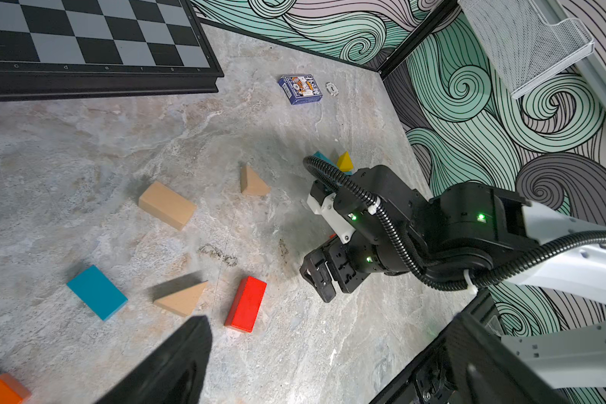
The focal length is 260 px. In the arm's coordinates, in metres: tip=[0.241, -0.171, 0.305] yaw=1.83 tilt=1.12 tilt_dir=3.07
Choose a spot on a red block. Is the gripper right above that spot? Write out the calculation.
Red block: pixel (247, 301)
Going straight down, the gripper lands at: (190, 340)
Error right in the picture: about 0.054 m
Error up in the picture: about 0.040 m
Picture right, in the arm's axes = (cos(yaw), sin(yaw)) = (cos(1.83), sin(1.83)) = (-0.256, 0.967)
Picture up, in the arm's axes = (-sin(yaw), cos(yaw)) = (-0.967, -0.256)
Move = error right * picture right + error up * picture up = 0.054 * (-0.256, 0.967) + 0.040 * (-0.967, -0.256) = (-0.053, 0.042) m
New position = tip + move = (0.241, -0.171) + (-0.053, 0.042) = (0.188, -0.129) m
Length of the move = sqrt((-0.053)^2 + 0.042^2) = 0.068 m
Lined up (within 0.02 m)? 0.068 >= 0.02, so no
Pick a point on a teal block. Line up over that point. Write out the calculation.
Teal block: pixel (92, 287)
Going straight down, the gripper lands at: (190, 340)
Error right in the picture: about -0.106 m
Error up in the picture: about 0.042 m
Picture right, in the arm's axes = (cos(yaw), sin(yaw)) = (cos(1.83), sin(1.83)) = (-0.256, 0.967)
Picture up, in the arm's axes = (-sin(yaw), cos(yaw)) = (-0.967, -0.256)
Move = error right * picture right + error up * picture up = -0.106 * (-0.256, 0.967) + 0.042 * (-0.967, -0.256) = (-0.013, -0.113) m
New position = tip + move = (0.241, -0.171) + (-0.013, -0.113) = (0.228, -0.284) m
Length of the move = sqrt((-0.013)^2 + (-0.113)^2) = 0.114 m
Lined up to begin with (within 0.02 m)? 0.114 >= 0.02, so no
